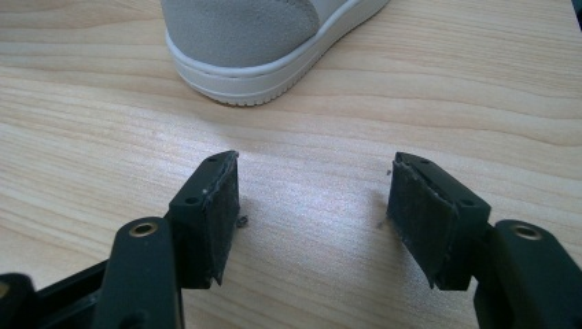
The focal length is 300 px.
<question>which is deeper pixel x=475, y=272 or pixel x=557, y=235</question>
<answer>pixel x=557, y=235</answer>
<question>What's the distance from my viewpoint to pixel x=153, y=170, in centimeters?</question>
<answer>11.6</answer>
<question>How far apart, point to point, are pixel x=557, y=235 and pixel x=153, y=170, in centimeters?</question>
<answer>15.1</answer>
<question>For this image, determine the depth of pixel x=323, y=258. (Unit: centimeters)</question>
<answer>10.0</answer>
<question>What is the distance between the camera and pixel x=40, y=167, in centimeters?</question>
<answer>11.6</answer>
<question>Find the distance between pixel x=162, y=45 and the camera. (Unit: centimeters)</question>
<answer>15.1</answer>
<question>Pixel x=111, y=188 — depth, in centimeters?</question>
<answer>11.2</answer>
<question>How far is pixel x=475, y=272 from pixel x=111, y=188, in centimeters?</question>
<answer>11.9</answer>
